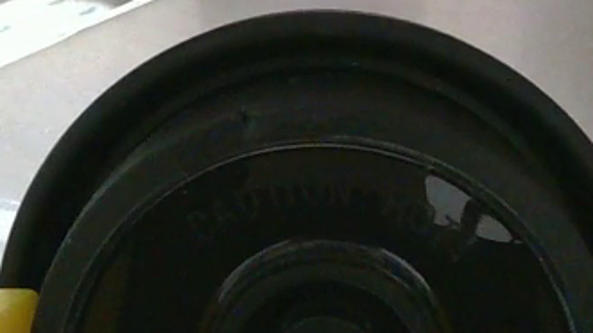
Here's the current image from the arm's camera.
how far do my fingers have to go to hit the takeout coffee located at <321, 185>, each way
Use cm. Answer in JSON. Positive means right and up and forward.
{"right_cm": 0.0, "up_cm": 2.4, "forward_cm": -0.1}

